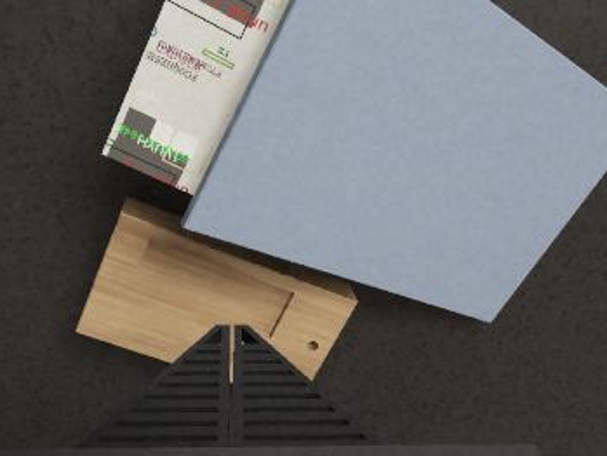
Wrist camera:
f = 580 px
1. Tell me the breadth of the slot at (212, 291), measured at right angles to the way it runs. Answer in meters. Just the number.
0.02
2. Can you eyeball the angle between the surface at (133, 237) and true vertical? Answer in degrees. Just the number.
90
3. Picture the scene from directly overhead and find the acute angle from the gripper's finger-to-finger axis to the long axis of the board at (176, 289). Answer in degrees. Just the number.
24
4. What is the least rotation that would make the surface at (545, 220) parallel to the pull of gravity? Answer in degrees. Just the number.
73
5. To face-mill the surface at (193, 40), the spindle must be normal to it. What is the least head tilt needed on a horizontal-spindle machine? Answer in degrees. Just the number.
90
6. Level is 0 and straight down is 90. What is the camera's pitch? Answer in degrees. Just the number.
66
